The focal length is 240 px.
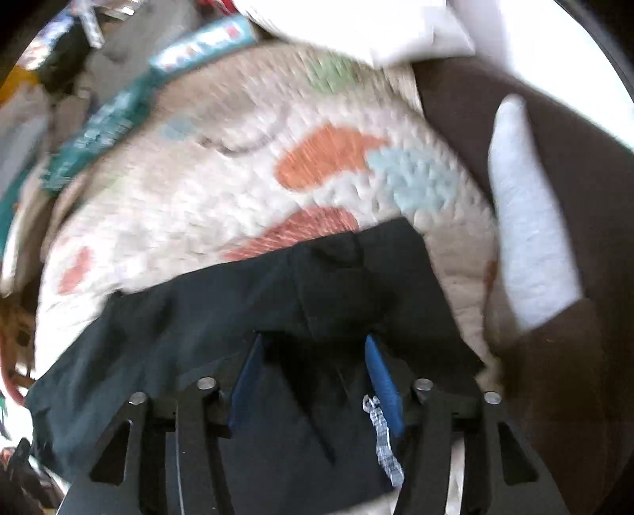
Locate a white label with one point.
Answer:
(382, 436)

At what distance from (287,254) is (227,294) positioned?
4.9 cm

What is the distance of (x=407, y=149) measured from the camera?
220mm

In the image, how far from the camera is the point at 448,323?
136 millimetres

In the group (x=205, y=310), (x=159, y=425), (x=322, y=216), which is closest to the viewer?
(x=159, y=425)

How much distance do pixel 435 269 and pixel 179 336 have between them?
19.7 centimetres

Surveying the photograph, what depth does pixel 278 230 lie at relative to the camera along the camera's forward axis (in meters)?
0.193

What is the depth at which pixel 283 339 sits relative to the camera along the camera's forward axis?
143mm

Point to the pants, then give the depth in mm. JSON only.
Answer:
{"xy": [238, 317], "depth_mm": 149}

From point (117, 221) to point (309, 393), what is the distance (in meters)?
0.315

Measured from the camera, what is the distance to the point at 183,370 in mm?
143

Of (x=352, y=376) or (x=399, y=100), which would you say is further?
(x=399, y=100)

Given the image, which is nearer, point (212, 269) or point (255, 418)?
point (255, 418)

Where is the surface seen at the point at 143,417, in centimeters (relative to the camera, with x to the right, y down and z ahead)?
(-5.0, 4.2, 4.9)

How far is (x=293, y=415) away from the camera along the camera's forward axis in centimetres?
12.7

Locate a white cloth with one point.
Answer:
(527, 222)

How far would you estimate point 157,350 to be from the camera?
15.4 cm

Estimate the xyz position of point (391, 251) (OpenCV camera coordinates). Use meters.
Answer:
(0.053, -0.014, 0.159)

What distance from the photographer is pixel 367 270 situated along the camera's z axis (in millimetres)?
154

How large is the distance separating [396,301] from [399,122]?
9.25 inches
